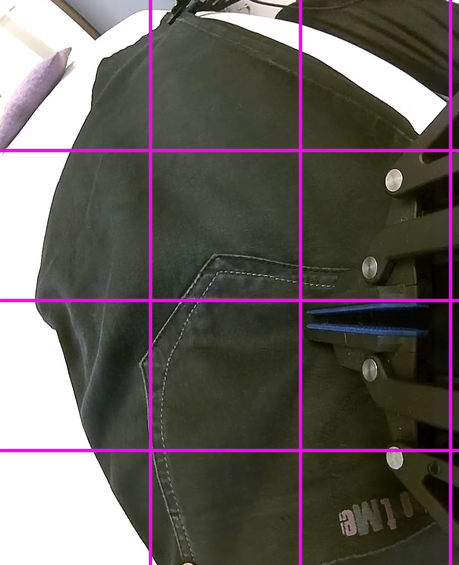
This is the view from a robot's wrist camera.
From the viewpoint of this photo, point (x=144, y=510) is 106 mm away.
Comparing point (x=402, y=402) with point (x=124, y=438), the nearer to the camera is point (x=402, y=402).
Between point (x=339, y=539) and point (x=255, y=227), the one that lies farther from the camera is point (x=255, y=227).
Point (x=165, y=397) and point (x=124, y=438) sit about 36 mm from each other.
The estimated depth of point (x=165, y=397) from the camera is 128 mm.
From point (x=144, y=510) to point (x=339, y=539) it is 98 mm.
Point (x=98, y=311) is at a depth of 162 mm.
